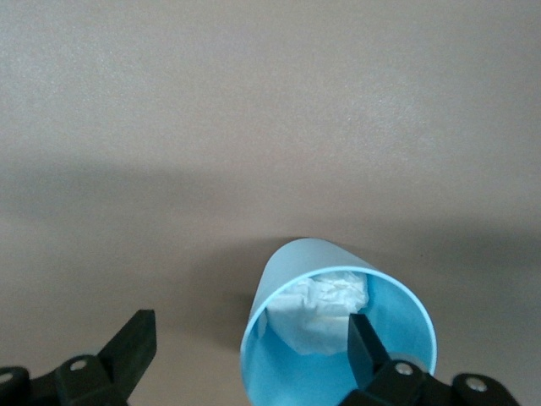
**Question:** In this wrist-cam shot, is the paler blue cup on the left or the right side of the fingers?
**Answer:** Right

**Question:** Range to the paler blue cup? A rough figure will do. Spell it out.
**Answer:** Sixteen centimetres

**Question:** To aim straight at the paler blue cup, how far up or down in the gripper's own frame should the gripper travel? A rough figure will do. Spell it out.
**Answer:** Down by two centimetres

